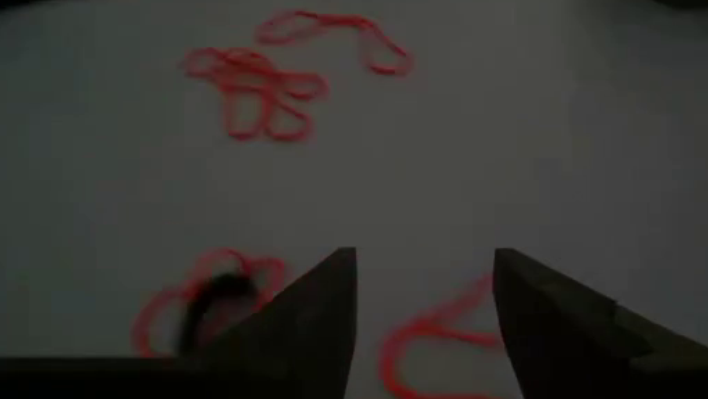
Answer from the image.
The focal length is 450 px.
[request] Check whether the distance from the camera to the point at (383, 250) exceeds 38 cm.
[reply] No
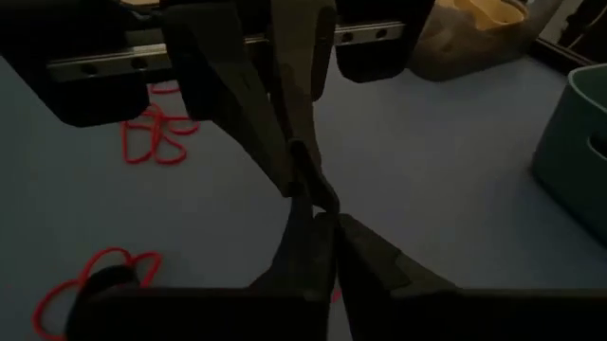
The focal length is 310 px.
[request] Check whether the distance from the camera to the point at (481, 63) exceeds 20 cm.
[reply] Yes
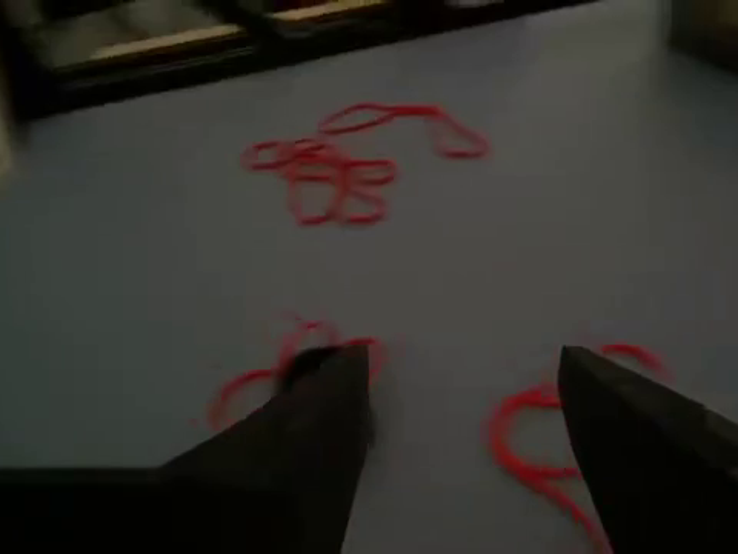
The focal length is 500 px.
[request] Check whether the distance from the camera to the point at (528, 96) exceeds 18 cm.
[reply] Yes
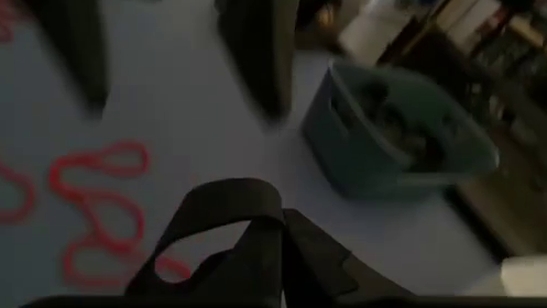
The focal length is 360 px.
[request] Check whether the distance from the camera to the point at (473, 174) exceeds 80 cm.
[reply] No
